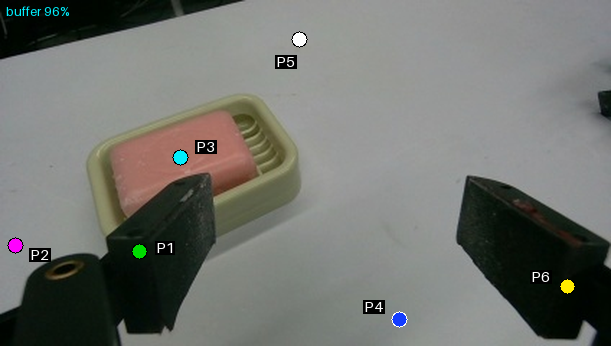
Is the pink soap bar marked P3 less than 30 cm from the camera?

yes

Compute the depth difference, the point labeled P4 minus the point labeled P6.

11.2 cm

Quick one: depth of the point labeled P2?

19.5 cm

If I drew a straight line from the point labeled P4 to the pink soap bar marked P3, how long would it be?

15.5 cm

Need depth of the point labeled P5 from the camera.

33.3 cm

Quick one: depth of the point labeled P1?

5.9 cm

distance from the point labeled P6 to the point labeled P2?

27.1 cm

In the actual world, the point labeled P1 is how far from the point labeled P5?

31.7 cm

